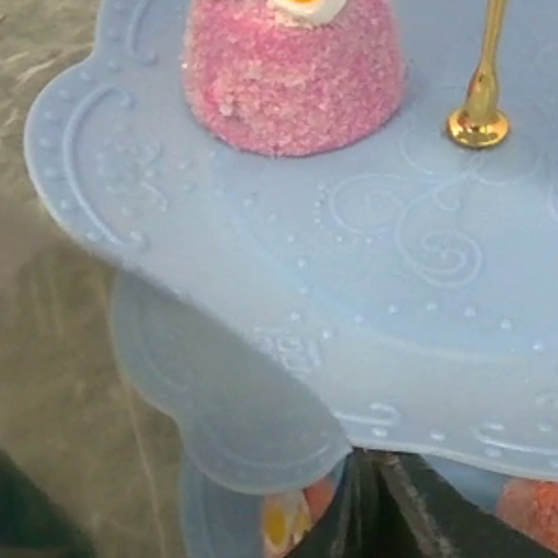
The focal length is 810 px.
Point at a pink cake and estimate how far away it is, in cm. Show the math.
Pixel: (291, 81)
Endpoints: (184, 73), (397, 30)
Size in pixels = sqrt((397 - 184)**2 + (73 - 30)**2) = 217 px
Actual size ~ 5.1 cm
Depth = focal length * actual size / size in pixels = 810 * 5.1 / 217 = 19.0 cm
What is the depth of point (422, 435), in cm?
13.6
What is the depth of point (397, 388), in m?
0.15
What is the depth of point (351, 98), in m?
0.19
